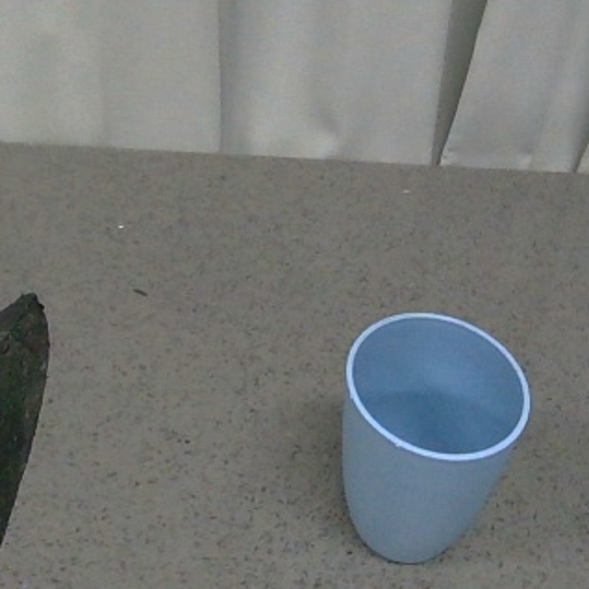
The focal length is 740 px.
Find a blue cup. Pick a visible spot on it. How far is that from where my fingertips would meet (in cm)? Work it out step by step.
Where the fingertips would meet: at (348, 343), depth ≈ 10.2 cm
Blue cup: at (438, 397), depth ≈ 36.9 cm
Forward = object depth − fingertip depth = 36.9 − 10.2 = 26.7 cm
Right of the fingertips ≈ 6.9 cm
Down from the fingertips ≈ 8.4 cm
Distance = √(forward² + right² + down²) = √(26.7² + 6.9² + 8.4²) = 28.8 cm
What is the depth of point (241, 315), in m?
0.493
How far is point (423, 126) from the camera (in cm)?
63.6
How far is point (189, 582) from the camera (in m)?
0.343
